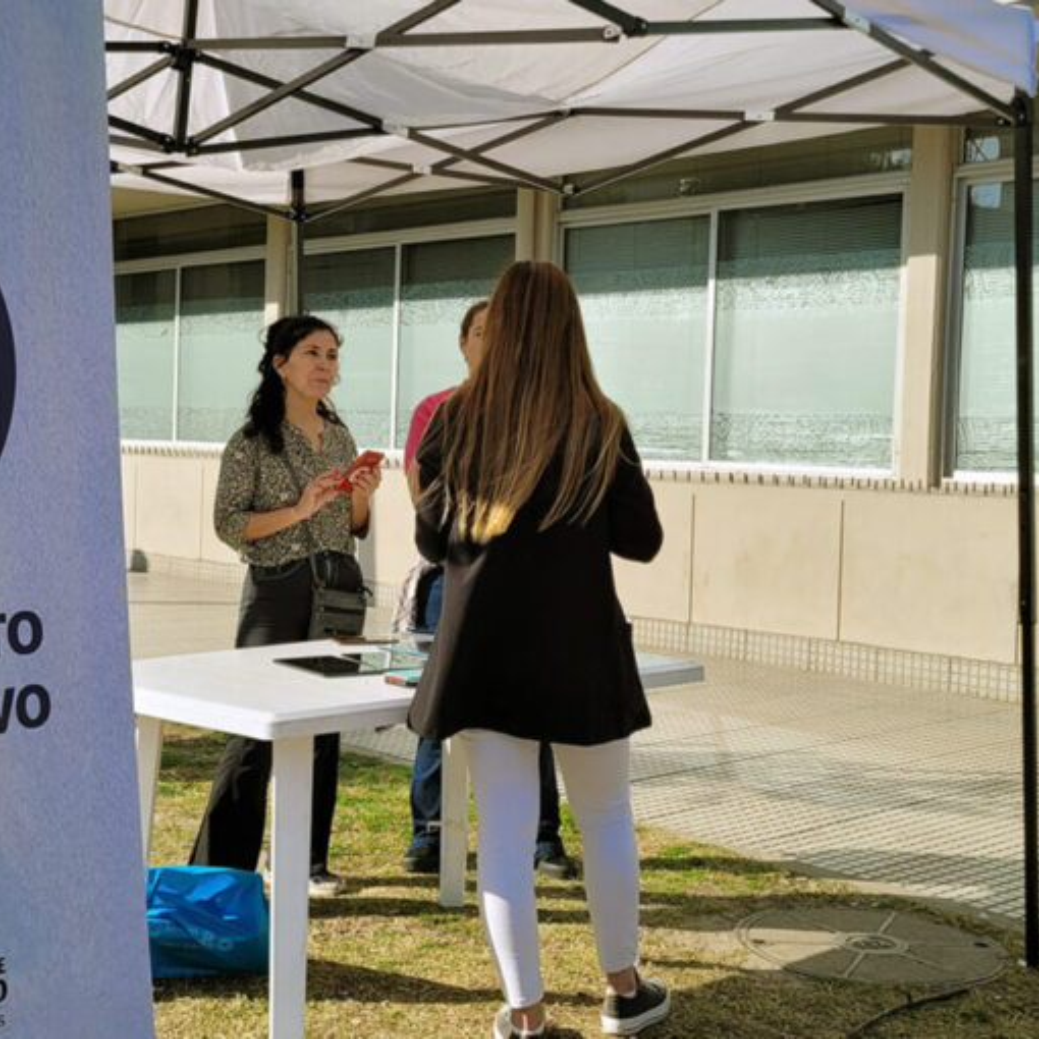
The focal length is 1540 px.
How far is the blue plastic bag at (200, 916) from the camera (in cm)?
404.3
